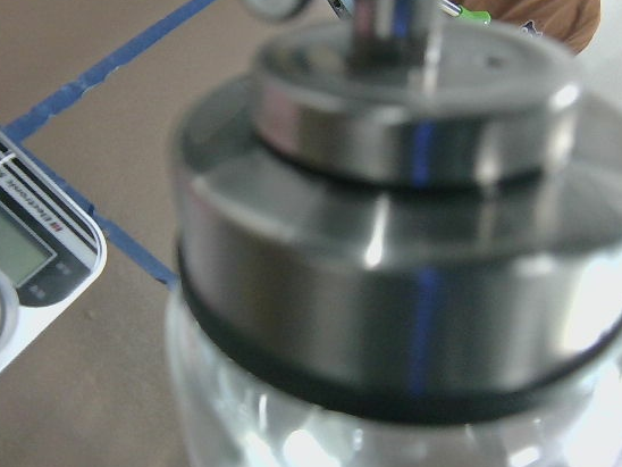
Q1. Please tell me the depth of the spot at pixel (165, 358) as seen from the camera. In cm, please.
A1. Close to 24.6 cm.

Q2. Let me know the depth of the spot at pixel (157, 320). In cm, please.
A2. Depth: 25.2 cm.

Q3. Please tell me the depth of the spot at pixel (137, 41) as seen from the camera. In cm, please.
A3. Depth: 33.0 cm.

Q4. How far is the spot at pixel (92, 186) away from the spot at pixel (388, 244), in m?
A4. Just about 0.148 m.

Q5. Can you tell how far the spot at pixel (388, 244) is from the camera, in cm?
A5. 24.3 cm or so.

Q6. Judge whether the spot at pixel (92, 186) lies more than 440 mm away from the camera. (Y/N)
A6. N

